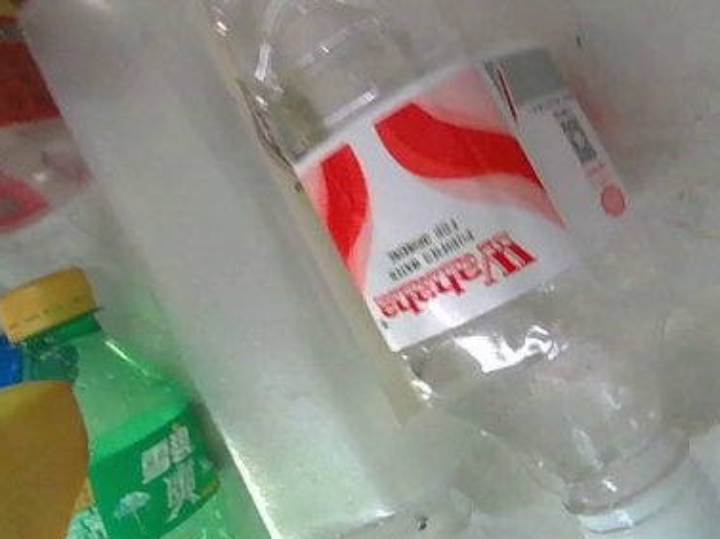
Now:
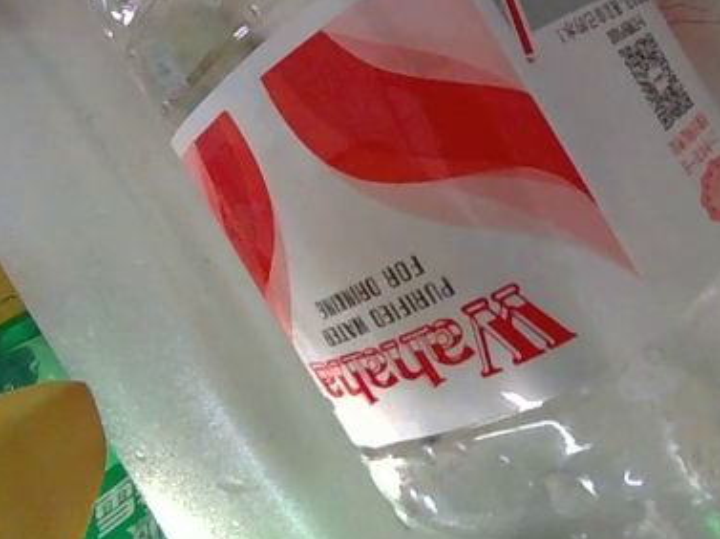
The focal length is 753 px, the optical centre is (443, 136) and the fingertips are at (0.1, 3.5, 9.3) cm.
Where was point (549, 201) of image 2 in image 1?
[523, 190]
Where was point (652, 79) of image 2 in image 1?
[576, 139]
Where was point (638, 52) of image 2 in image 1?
[569, 126]
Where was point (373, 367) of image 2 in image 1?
[420, 289]
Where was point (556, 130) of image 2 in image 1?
[528, 156]
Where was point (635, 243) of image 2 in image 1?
[566, 216]
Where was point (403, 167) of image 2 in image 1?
[449, 171]
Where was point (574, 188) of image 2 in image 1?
[536, 185]
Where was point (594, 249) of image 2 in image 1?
[546, 216]
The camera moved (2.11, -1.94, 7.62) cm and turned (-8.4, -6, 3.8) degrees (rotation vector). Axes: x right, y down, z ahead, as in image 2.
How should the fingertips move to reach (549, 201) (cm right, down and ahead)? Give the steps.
In image 1: (523, 190)
Lens distortion: small
Corrected for the turn = (523, 190) rotated by (8.4, 6, -3.8) degrees = (604, 71)
Parallax in y = 71 - 201 = -130 px
Pixels from centre = 71 - 136 = -65 px
Depth = (focal length × move down - pixels from centre × move ahead) / parallax = (753 × (-1.94) - (-65) × 7.62) / (-130) = (-1460.82 - (-495.3)) / (-130) = -965.52 / (-130) = 7.4 cm
Right of the camera = (x - centre x) × depth / focal length = (549 - 443) × 7.4 / 753 = 1.0 cm
Down from the camera = (y - centre y) × depth / focal length = (201 - 136) × 7.4 / 753 = 0.6 cm
From the fingertips = (right, down, depth) - fingertips = (1.0, 0.6, 7.4) - (0.1, 3.5, 9.3) = (0.9, -2.9, -1.9) cm
If I closed now, would that point be between the fingertips? no
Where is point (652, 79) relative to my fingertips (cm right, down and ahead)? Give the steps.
In image 1: (576, 139)
Lens distortion: small
Corrected for the turn = (576, 139) rotated by (8.4, 6, -3.8) degrees = (657, 15)
Parallax in y = 15 - 79 = -64 px
Pixels from centre = 15 - 136 = -121 px
Depth = (focal length × move down - pixels from centre × move ahead) / parallax = (753 × (-1.94) - (-121) × 7.62) / (-64) = (-1460.82 - (-922.02)) / (-64) = -538.8 / (-64) = 8.4 cm
Right of the camera = (x - centre x) × depth / focal length = (652 - 443) × 8.4 / 753 = 2.3 cm
Down from the camera = (y - centre y) × depth / focal length = (79 - 136) × 8.4 / 753 = -0.6 cm
From the fingertips = (right, down, depth) - fingertips = (2.3, -0.6, 8.4) - (0.1, 3.5, 9.3) = (2.2, -4.1, -0.9) cm
If I closed now, would that point be between the fingertips? no
